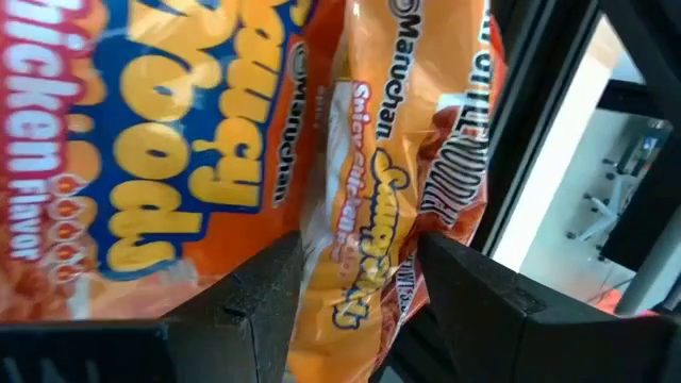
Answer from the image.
Lining up with the yellow Maruchan packet @ (x=419, y=80) — what's the left/right and up/down move for the gripper? right by 1.1 cm / up by 5.1 cm
